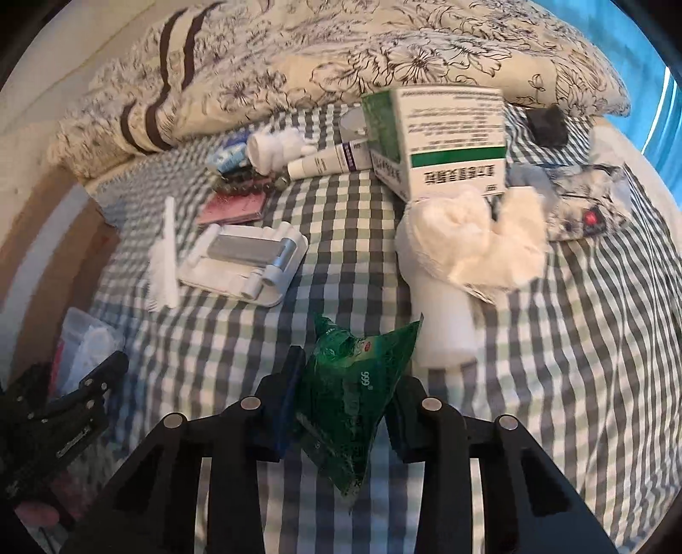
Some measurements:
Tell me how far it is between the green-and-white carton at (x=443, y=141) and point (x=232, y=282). 0.17 m.
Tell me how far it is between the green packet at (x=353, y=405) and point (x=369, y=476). 0.06 m.
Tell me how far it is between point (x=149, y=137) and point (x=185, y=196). 0.26 m.
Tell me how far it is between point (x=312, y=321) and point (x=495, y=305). 0.11 m.
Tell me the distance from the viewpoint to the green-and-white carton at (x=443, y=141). 0.13 m.
